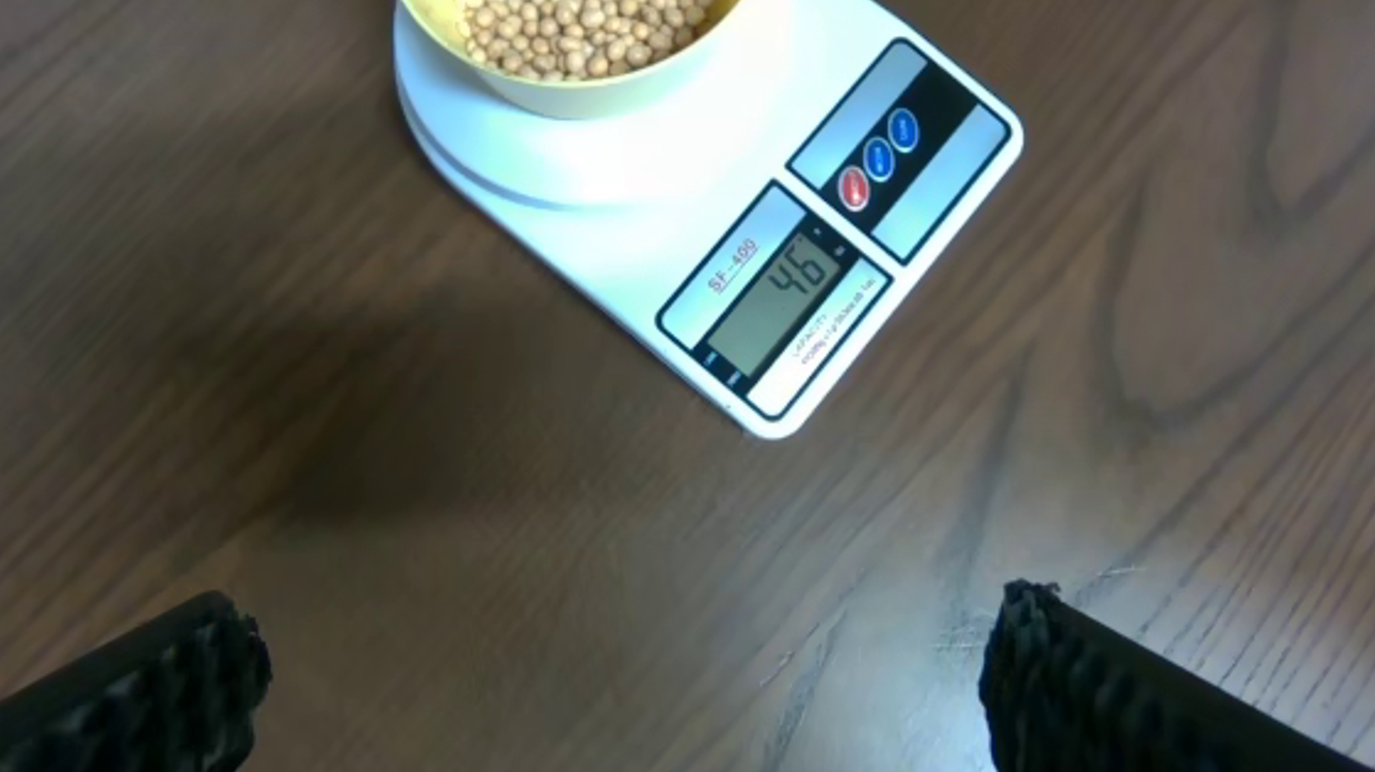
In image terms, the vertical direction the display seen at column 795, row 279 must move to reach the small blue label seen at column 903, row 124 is up.
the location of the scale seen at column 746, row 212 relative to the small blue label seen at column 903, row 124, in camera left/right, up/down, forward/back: 5.8 cm to the left, 3.3 cm down and 0.6 cm back
